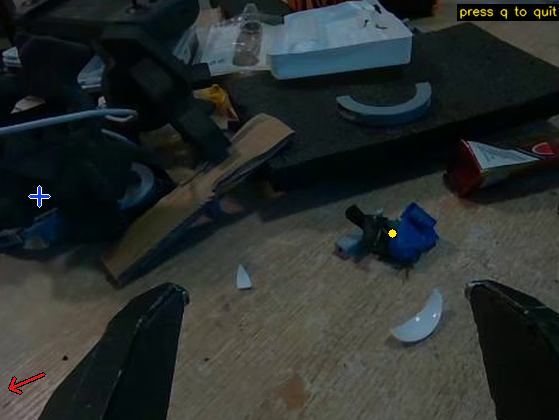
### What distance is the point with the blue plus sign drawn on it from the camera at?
roughly 26.8 cm

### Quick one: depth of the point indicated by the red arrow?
roughly 23.3 cm

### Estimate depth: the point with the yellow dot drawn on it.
roughly 26.8 cm

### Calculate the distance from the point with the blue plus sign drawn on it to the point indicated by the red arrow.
roughly 10.3 cm

